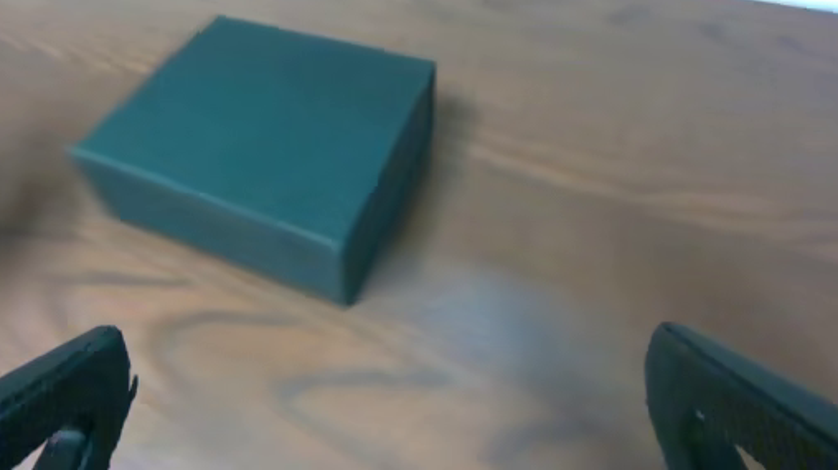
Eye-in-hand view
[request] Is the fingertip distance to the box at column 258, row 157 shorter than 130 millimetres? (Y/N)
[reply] N.
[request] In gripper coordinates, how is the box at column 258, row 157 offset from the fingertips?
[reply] Left: 80 millimetres / down: 65 millimetres / forward: 246 millimetres.
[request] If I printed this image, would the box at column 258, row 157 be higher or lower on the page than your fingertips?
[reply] Higher.
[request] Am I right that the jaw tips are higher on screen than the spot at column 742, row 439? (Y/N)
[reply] Y.
